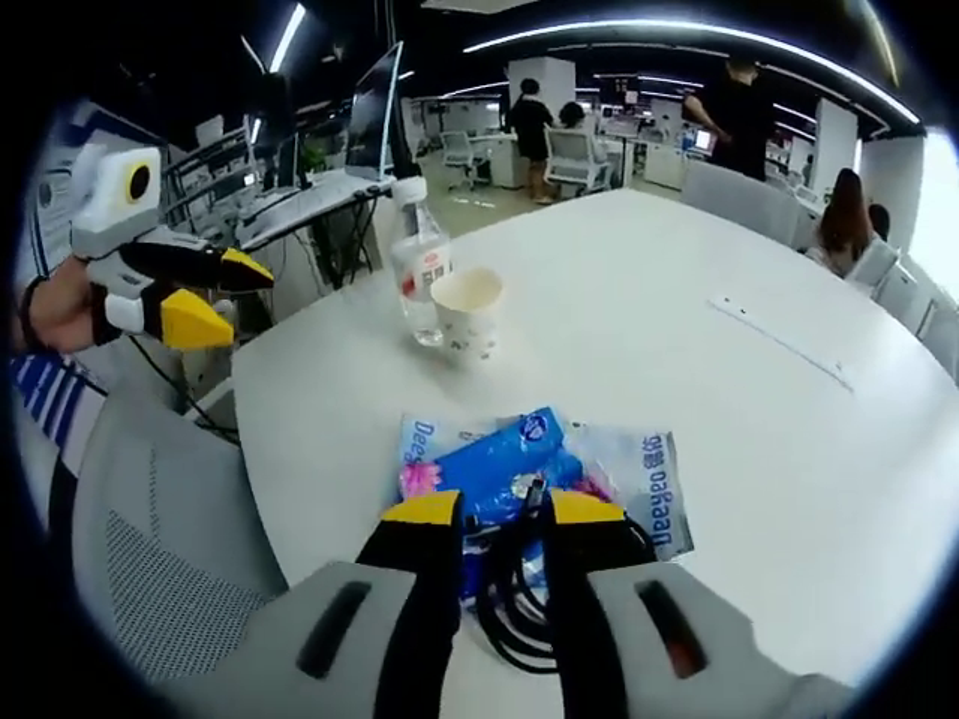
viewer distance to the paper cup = 0.293 m.
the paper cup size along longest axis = 0.090 m.
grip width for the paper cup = 0.052 m.
